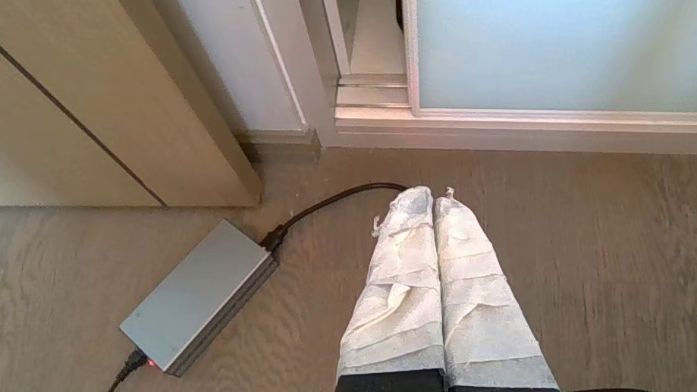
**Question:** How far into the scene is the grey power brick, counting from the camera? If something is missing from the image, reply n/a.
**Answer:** Approximately 72.3 centimeters.

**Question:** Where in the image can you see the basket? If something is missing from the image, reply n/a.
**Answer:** n/a

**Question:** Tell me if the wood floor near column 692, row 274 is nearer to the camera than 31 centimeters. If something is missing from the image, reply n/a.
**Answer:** No.

